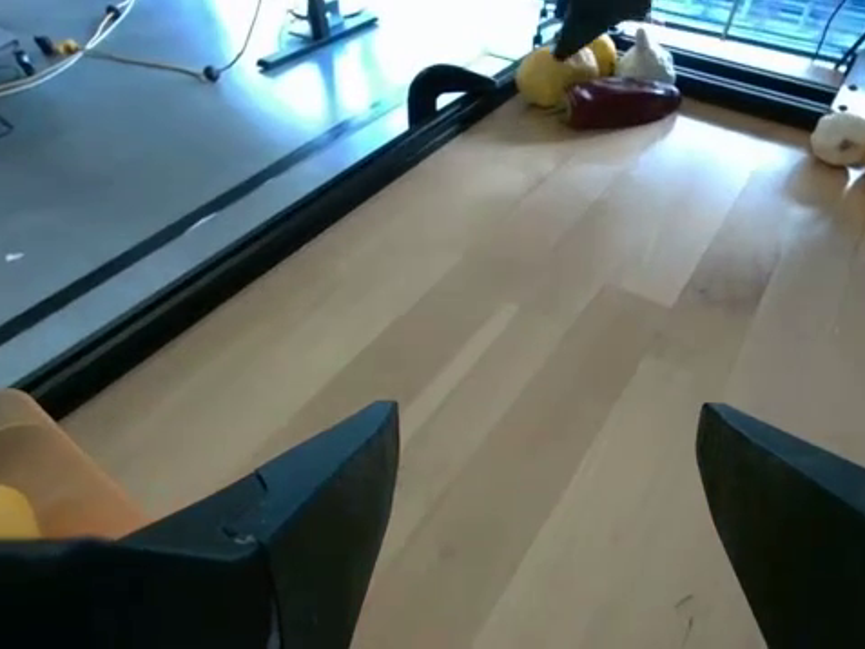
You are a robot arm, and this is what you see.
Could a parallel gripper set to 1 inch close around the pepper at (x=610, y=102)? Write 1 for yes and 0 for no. 0
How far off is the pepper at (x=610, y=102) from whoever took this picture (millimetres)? 534 millimetres, roughly.
